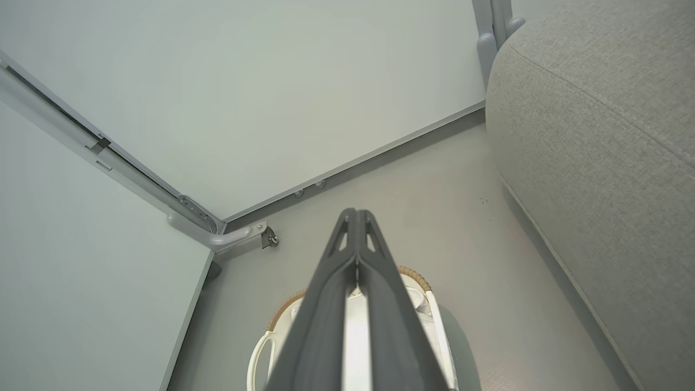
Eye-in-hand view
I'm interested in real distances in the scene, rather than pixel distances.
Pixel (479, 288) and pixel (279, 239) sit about 58.6 centimeters from each other.
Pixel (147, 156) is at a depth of 75.6 centimeters.
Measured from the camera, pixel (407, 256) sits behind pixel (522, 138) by 26.5 centimeters.
